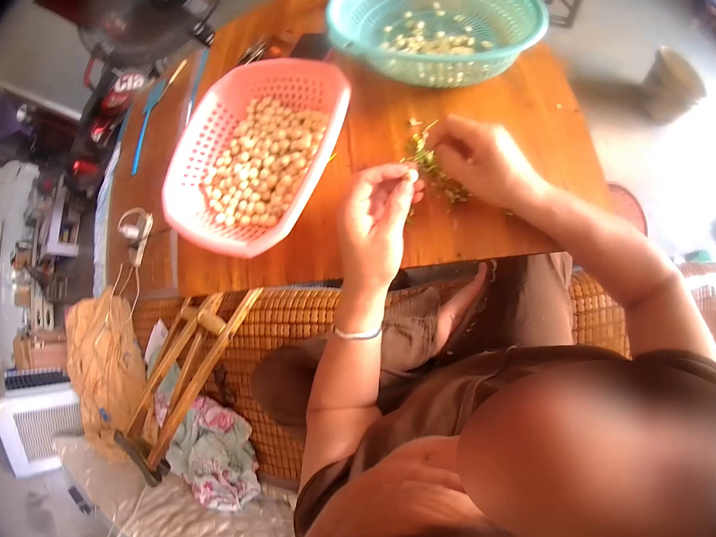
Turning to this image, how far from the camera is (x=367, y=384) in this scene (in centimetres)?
38.0

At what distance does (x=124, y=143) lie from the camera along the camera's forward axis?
1.04 meters

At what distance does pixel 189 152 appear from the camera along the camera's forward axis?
385mm

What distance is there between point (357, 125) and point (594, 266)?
34.5 centimetres

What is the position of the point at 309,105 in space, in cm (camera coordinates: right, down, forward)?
(-7.1, -23.4, 37.2)

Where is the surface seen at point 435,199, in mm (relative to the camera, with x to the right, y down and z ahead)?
(91, -83, 335)

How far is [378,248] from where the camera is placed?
277 millimetres

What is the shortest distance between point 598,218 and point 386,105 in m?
0.30

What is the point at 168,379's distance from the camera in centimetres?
75.7

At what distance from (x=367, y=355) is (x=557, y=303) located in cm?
35.1

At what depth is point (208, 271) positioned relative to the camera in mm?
429

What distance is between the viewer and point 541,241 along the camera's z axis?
0.30 meters

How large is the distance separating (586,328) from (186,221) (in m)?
0.74

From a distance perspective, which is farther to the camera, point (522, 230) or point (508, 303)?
point (508, 303)

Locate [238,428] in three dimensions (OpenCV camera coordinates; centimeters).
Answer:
(-32.9, 42.6, 66.5)

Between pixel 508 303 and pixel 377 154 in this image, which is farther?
pixel 508 303

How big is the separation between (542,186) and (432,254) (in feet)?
0.48

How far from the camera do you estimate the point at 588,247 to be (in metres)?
0.24

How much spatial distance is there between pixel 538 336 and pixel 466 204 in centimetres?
27.7

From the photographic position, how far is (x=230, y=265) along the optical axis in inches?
16.35

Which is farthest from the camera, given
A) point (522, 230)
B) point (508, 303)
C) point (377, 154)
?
point (508, 303)

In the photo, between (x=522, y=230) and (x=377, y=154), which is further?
(x=377, y=154)

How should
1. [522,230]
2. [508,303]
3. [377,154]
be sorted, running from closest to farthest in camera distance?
[522,230], [377,154], [508,303]
